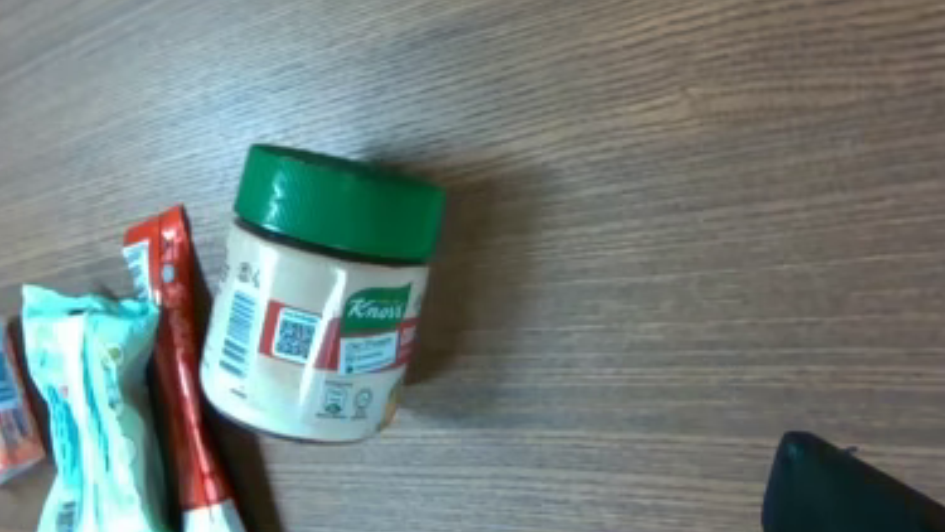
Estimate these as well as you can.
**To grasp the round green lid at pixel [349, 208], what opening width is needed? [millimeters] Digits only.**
26

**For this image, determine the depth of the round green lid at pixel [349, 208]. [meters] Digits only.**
0.24

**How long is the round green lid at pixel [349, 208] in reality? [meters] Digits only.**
0.06

